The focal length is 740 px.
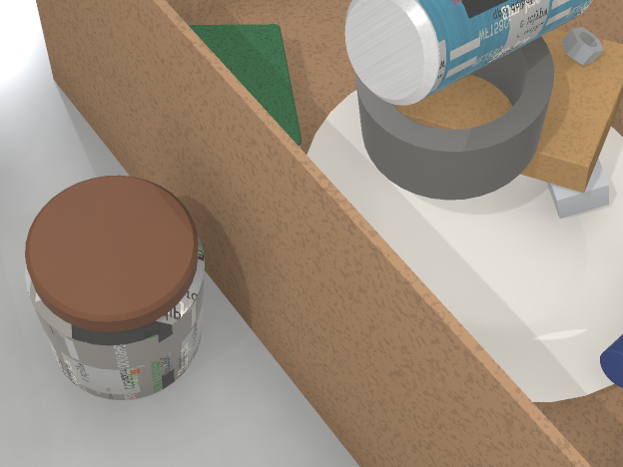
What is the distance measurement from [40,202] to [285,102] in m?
0.15

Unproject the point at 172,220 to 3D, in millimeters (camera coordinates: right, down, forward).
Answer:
(-61, -6, 327)

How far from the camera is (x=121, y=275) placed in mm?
310

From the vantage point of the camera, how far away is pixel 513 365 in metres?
0.41

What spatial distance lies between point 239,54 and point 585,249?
249 millimetres

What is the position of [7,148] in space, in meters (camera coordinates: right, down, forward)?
(-0.184, -0.052, 0.451)

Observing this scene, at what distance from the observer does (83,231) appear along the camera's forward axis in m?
0.32

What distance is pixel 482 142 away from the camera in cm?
36.5

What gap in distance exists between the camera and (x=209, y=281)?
0.42 meters

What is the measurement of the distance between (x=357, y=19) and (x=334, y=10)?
24.2cm

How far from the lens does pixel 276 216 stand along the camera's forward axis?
1.009ft

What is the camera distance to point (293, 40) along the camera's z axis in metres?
0.53

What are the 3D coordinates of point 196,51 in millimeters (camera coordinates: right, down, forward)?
(-45, -71, 288)

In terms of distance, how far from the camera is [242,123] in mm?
288

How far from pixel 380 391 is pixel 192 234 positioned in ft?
0.34

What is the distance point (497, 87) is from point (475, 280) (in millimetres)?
116

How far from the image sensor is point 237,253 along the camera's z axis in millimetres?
369
